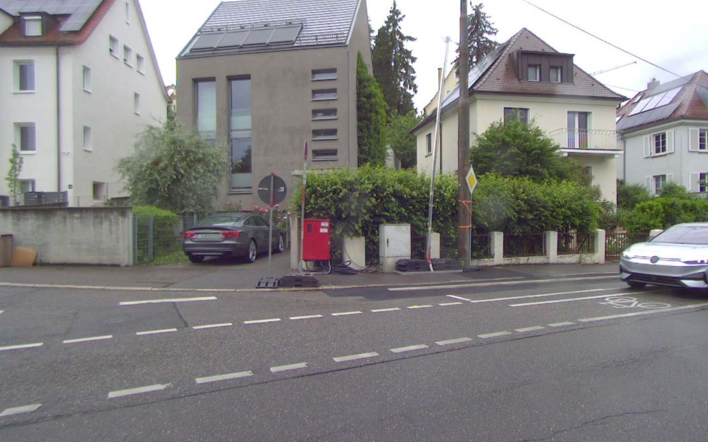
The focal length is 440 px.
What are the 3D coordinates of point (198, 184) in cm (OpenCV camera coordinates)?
(-533, -121, 1503)

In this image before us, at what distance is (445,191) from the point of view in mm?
12522

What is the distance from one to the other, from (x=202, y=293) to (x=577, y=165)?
2155cm

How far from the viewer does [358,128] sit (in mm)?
20879

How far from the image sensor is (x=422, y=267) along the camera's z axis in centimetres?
1124

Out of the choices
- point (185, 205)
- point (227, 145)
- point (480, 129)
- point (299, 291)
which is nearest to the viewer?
point (299, 291)

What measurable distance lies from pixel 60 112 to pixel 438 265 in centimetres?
2079

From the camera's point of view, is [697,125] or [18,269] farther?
[697,125]

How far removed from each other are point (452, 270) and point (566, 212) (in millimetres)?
6142

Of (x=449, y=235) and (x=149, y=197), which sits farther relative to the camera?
(x=149, y=197)

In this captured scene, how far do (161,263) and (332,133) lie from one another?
30.5 feet

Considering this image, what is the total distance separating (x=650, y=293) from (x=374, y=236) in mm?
6308

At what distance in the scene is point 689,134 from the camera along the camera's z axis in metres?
31.0

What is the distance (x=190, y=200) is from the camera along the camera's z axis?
17.4 metres

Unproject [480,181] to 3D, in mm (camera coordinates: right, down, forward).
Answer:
(3944, -1181, 13578)

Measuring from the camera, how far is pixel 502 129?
19.3 m

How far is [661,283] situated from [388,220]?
6302mm

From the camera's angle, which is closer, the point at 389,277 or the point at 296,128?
the point at 389,277

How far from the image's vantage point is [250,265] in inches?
440

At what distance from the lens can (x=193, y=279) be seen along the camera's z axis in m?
9.15

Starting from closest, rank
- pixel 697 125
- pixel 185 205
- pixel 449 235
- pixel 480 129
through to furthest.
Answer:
pixel 449 235 < pixel 185 205 < pixel 480 129 < pixel 697 125

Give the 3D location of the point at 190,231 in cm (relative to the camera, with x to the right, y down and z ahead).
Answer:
(-440, 27, 1185)

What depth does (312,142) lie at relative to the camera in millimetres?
18560
